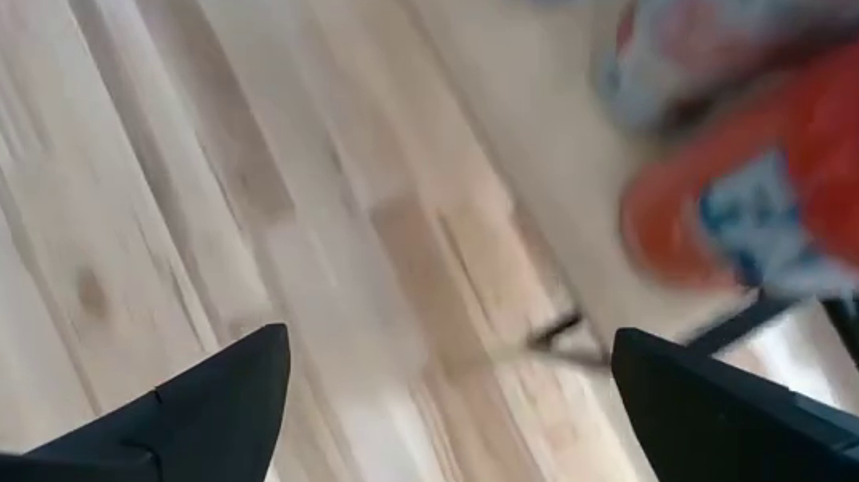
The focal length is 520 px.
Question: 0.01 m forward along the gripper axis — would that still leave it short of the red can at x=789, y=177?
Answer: yep

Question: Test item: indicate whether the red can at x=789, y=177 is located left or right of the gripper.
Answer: right

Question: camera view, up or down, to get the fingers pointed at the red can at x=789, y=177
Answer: up

